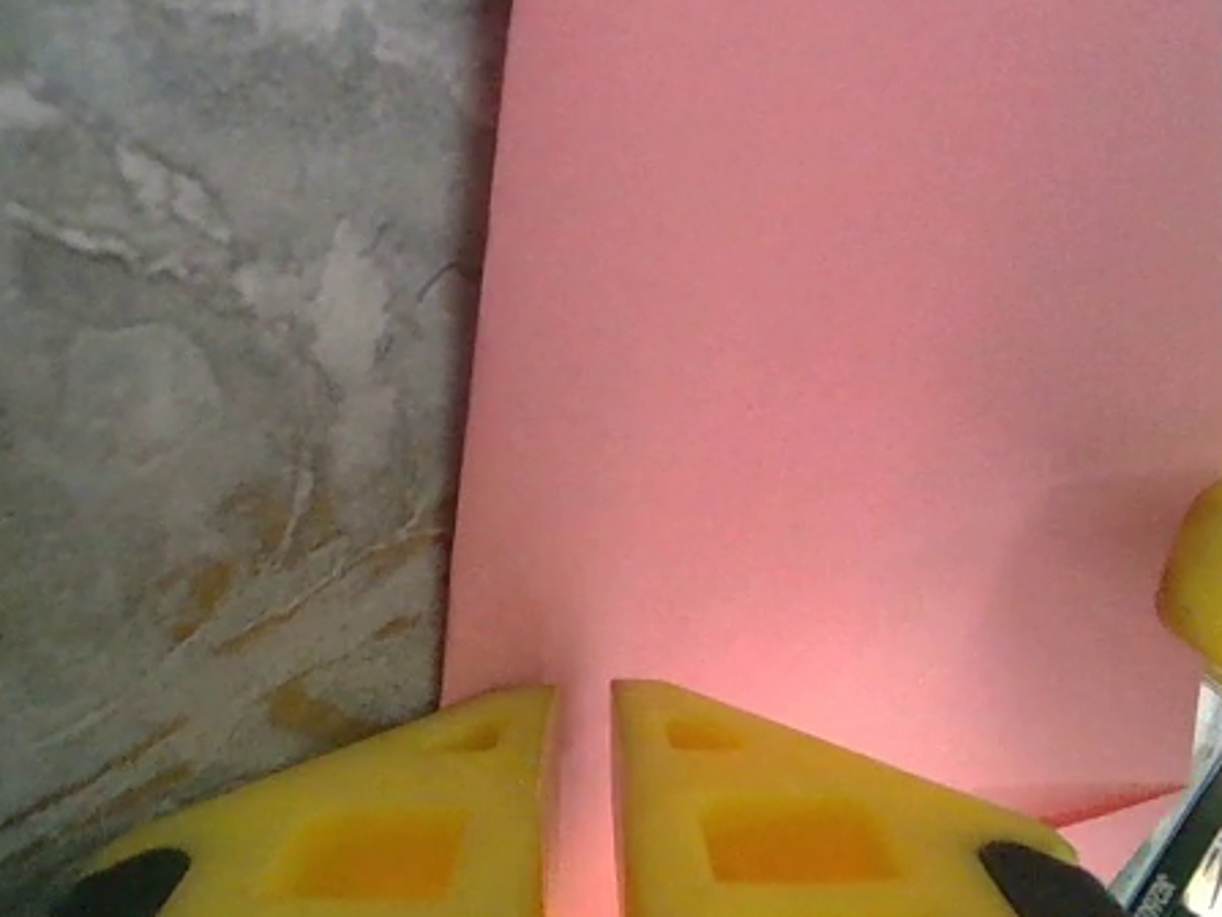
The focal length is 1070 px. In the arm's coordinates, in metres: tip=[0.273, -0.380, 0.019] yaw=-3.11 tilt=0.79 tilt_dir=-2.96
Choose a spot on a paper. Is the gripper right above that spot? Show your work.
Paper: pixel (849, 309)
Where the gripper would land: (556, 726)
Gap right in the image ≈ 0.035 m
Gap up in the image ≈ 0.032 m
Image right, in the arm's axes = (cos(yaw), sin(yaw)) = (cos(-3.11), sin(-3.11)) = (-1.000, -0.032)
Image up, in the arm's axes = (-sin(yaw), cos(yaw)) = (0.032, -1.000)
Move = gap right × image right + gap up × image up = 0.035 × (-1.000, -0.032) + 0.032 × (0.032, -1.000) = (-0.034, -0.033) m
Goal = tip + move = (0.273, -0.380) + (-0.034, -0.033) = (0.239, -0.413) m
Distance to move = √((-0.034)² + (-0.033)²) = 0.047 m
Lined up (within 0.02 m)? 0.047 ≥ 0.02, so no
